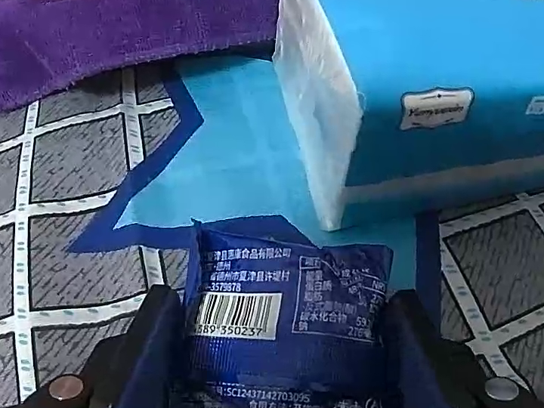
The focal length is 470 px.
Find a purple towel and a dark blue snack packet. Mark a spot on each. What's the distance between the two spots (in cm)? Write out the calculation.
Purple towel: at (41, 36), depth: about 14.9 cm
Dark blue snack packet: at (281, 329), depth: about 10.0 cm
Offset across the image: about 12.4 cm
Depth offset = 14.9 - 10.0 = 4.9 cm
Total distance = sqrt(offset across the image^2 + depth offset^2) = sqrt(12.4^2 + 4.9^2) = 13.3 cm
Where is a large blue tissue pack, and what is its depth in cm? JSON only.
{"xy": [440, 77], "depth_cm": 10.2}
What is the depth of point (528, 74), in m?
0.106
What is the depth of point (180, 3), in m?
0.158
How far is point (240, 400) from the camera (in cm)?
9.5
